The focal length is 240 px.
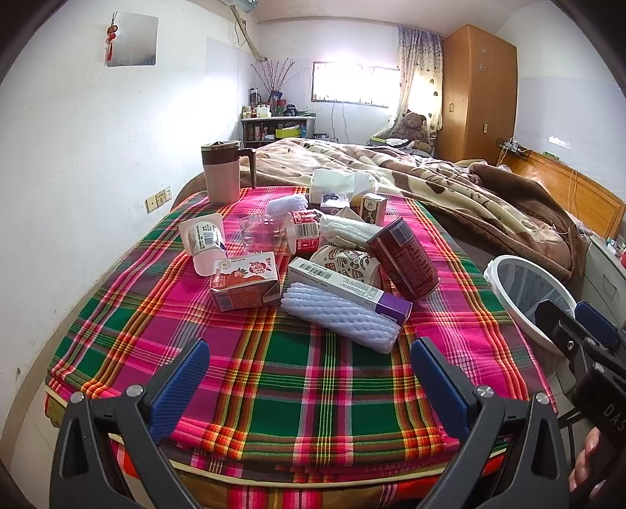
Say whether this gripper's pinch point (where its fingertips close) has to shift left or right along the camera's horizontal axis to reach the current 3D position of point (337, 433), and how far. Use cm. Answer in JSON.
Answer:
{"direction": "right", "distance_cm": 2.1}

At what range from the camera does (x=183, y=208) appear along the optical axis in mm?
468

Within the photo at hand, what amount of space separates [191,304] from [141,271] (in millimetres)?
121

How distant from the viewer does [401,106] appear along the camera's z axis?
201.2 cm

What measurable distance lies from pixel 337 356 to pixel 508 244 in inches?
27.19

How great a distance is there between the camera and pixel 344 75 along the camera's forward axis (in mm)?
2022

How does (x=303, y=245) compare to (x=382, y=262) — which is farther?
(x=303, y=245)

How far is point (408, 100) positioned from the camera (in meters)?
1.971

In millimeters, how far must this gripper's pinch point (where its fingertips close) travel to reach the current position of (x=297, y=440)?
84

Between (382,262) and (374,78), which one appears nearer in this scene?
(382,262)

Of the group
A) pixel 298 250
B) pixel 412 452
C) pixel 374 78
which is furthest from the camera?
pixel 374 78

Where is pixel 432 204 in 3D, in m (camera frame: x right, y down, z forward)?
(0.341, -0.184, 0.591)

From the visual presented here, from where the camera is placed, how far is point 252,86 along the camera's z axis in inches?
81.96

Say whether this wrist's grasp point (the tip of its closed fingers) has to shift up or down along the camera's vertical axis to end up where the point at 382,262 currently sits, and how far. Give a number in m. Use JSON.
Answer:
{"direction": "up", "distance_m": 0.043}

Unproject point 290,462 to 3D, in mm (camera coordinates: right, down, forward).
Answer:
(-13, 126, 122)

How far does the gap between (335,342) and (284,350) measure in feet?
0.159

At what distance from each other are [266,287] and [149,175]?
1431 mm

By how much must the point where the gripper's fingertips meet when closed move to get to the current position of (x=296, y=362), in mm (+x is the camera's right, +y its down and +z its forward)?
(-11, 45, 68)

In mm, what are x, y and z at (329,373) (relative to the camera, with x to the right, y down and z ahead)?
(17, 86, 191)

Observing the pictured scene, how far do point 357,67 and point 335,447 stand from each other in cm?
303.2

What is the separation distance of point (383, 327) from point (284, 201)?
9.16 inches

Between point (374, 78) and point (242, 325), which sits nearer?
point (242, 325)

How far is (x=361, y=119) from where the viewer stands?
230.7 centimetres

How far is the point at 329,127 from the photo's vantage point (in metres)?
2.408

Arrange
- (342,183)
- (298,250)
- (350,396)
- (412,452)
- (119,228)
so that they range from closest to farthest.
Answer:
1. (412,452)
2. (350,396)
3. (298,250)
4. (342,183)
5. (119,228)

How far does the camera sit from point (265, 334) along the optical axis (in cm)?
22.3

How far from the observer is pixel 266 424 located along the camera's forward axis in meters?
0.151
